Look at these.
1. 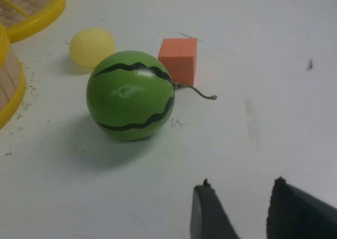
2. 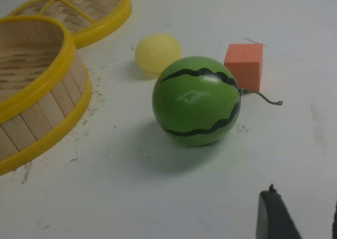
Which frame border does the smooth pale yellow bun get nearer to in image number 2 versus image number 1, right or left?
right
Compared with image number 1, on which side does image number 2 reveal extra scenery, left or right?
left
